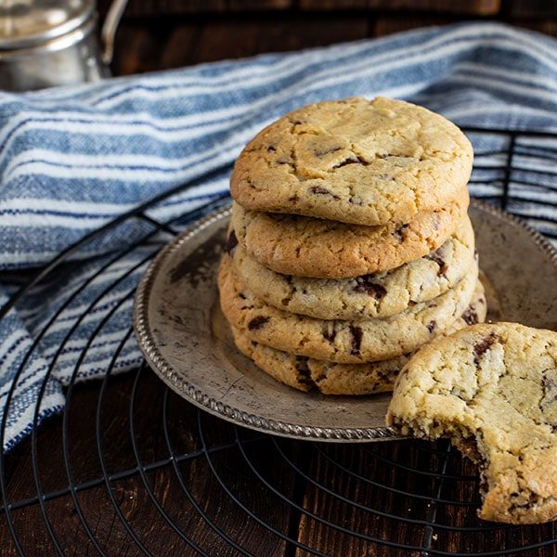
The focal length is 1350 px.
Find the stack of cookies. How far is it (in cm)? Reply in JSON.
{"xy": [349, 243], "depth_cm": 45.0}
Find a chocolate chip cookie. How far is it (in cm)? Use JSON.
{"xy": [342, 372], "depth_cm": 47.3}
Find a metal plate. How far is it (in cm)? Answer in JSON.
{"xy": [278, 406], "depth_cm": 46.1}
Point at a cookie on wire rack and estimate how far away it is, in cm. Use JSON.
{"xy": [518, 416], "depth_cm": 43.3}
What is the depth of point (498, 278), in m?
0.528
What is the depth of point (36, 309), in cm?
55.9
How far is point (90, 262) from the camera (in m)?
0.581
